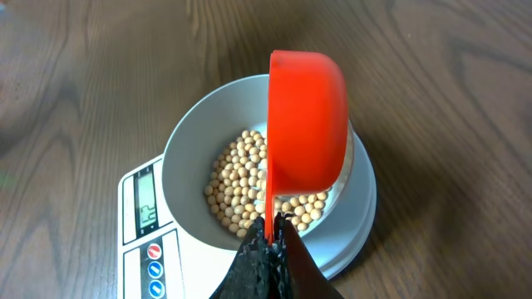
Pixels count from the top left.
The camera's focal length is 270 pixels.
- Give the two-axis move, ignoring depth, that centers the gripper on the scoop. Measure in inches.
= 0.6 right, 1.9 up
- How far ahead of your fingertips is the scoop, counting only the way the gripper faces? Measure in inches.
= 1.0
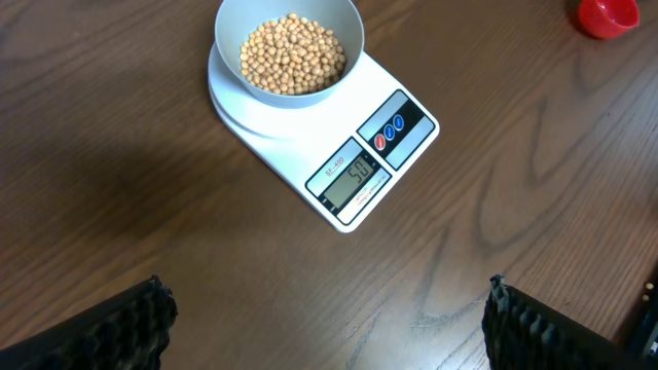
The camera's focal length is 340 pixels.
- Give the two-axis move, ignoring depth, that centers the gripper on the bowl at (341, 20). Measure in inches.
= 0.4 right, 2.9 up
- How far ahead of your fingertips is the white digital scale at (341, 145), counting only the way the gripper faces? Measure in inches.
= 9.1
